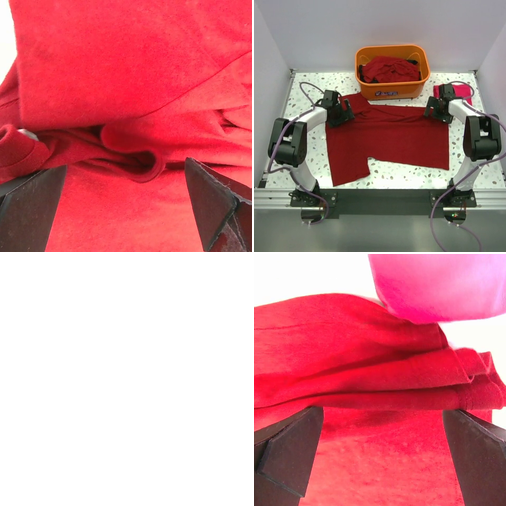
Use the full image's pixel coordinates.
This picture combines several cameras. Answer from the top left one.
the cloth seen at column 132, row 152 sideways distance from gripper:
6 millimetres to the right
